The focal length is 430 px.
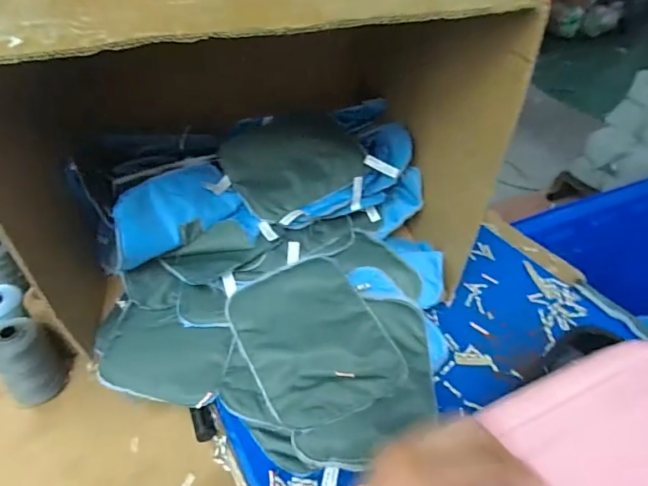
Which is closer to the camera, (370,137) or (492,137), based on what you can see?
(492,137)

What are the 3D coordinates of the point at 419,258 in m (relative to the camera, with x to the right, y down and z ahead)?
(0.142, 0.023, 0.660)

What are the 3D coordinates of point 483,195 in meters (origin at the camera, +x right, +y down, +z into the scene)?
(0.199, -0.061, 0.559)

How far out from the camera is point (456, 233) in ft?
2.073

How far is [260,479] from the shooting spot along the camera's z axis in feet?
1.579

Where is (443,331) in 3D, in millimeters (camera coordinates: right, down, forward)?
(174, 130, 648)

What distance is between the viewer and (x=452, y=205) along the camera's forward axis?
635mm

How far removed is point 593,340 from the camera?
19.37 inches

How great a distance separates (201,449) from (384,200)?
0.457m

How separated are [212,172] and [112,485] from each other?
0.447 m

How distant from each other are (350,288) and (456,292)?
0.630 ft

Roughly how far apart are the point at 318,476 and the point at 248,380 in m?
0.136

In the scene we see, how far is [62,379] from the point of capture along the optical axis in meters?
0.555

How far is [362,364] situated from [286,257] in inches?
7.69

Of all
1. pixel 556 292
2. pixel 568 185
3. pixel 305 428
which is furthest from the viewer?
pixel 568 185

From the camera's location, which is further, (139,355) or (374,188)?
(374,188)

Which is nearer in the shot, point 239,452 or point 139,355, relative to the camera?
point 239,452

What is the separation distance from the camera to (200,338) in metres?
0.585

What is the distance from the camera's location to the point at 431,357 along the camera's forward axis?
0.571 metres

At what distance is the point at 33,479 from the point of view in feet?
1.561

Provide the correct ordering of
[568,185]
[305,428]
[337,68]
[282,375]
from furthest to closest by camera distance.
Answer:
[568,185] > [337,68] > [282,375] > [305,428]

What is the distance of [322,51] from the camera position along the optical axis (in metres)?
0.763

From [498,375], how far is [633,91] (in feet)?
5.962
